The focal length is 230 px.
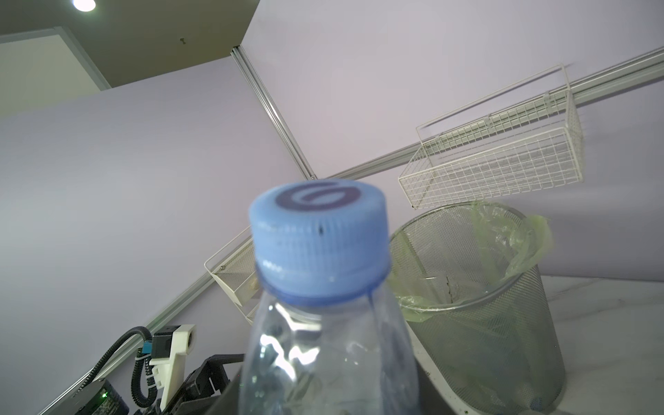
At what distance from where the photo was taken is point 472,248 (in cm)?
50.0

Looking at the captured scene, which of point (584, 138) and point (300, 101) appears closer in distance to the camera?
point (584, 138)

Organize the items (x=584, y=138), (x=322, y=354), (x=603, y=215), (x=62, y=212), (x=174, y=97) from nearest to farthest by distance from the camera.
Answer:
(x=322, y=354) → (x=584, y=138) → (x=603, y=215) → (x=62, y=212) → (x=174, y=97)

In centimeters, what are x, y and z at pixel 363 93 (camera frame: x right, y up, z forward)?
(9.5, 27.1, 62.8)

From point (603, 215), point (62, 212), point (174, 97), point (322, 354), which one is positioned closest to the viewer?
point (322, 354)

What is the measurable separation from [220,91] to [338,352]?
89.2 centimetres

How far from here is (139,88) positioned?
0.652 m

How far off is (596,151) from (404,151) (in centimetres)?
34.9

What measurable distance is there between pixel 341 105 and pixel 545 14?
1.459ft

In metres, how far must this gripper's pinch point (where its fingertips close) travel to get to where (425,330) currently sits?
0.335

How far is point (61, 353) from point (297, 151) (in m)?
0.785

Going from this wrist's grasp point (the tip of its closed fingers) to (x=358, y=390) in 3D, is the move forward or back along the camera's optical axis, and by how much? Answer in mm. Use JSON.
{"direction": "back", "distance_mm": 33}

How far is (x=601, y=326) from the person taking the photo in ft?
1.427

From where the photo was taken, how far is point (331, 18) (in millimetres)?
572

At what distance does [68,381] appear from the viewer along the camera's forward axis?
1.653 feet

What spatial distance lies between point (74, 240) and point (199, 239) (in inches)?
10.08

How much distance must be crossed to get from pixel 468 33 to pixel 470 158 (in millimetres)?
236

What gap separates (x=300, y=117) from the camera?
2.696ft

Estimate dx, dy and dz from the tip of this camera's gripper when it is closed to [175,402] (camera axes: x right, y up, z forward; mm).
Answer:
(-200, -198, 213)

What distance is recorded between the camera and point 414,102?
1.834 feet

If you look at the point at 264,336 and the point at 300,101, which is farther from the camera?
the point at 300,101

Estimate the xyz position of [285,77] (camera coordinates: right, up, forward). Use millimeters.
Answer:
(-138, 380, 765)

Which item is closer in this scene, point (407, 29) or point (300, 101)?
point (407, 29)

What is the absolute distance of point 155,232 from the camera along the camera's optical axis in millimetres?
630

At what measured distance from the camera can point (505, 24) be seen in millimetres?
400

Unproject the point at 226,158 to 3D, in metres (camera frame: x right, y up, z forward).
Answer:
(-0.334, 0.131, 0.768)

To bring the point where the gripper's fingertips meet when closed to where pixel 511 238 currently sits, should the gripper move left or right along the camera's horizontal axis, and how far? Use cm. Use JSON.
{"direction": "right", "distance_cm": 31.6}
